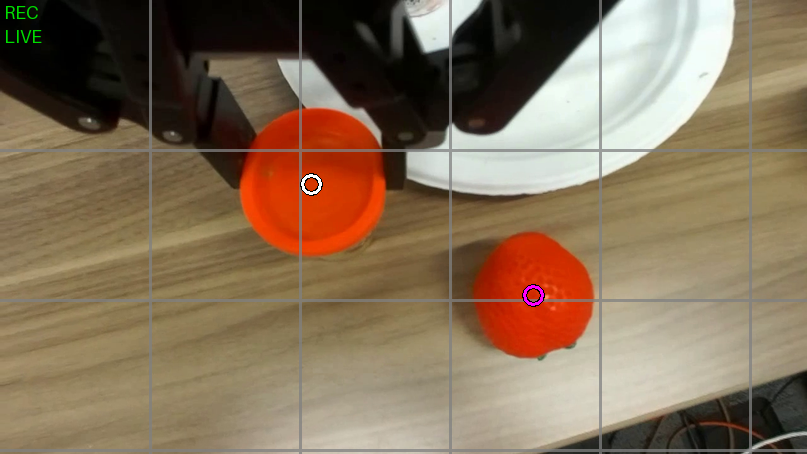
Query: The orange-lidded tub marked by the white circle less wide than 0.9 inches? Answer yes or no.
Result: no
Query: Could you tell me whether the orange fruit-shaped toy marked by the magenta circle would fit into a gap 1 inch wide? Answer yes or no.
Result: no
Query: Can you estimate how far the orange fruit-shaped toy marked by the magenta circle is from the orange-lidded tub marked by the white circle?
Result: 3.3 inches
